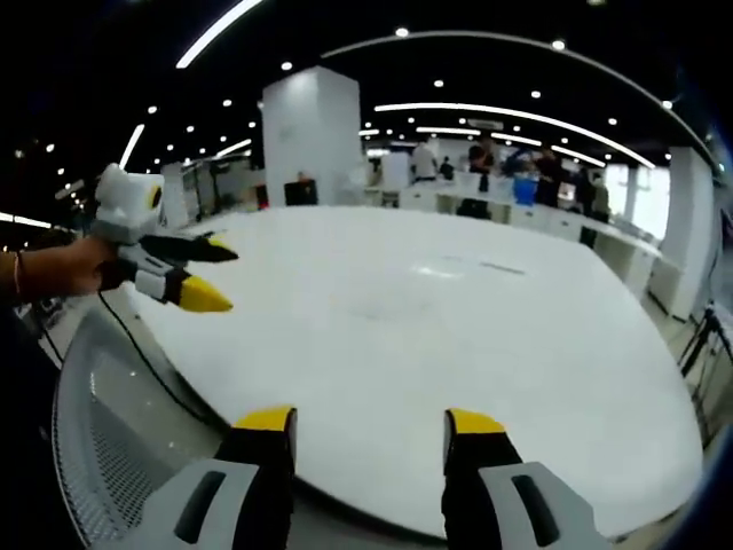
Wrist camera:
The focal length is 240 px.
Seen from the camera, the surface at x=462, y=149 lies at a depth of 4.528 m.
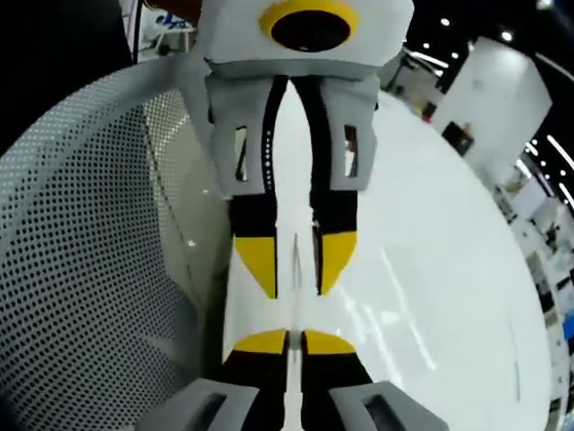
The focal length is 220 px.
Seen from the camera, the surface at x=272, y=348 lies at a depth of 0.082 m.
